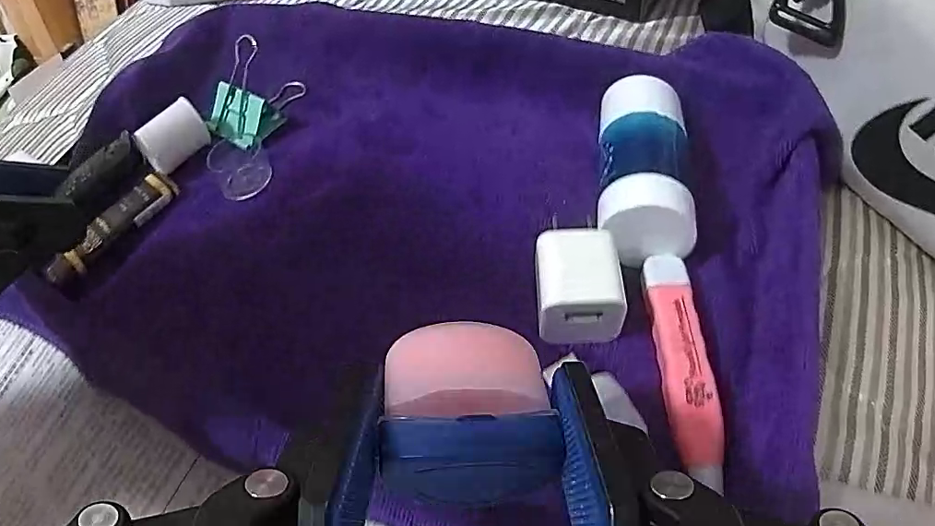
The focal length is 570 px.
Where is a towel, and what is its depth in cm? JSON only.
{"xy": [435, 143], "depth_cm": 25.5}
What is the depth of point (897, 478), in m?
0.142
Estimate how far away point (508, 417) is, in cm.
10.4
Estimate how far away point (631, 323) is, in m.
0.189
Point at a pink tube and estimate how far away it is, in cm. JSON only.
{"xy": [691, 397], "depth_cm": 15.8}
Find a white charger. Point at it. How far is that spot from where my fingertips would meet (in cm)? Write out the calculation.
Where the fingertips would meet: pixel (475, 387), depth ≈ 12.9 cm
White charger: pixel (578, 272), depth ≈ 17.4 cm
Forward = object depth − fingertip depth = 17.4 − 12.9 = 4.5 cm
Right of the fingertips ≈ 3.2 cm
Down from the fingertips ≈ -2.4 cm
Distance = √(forward² + right² + down²) = √(4.5² + 3.2² + (-2.4)²) = 6.0 cm
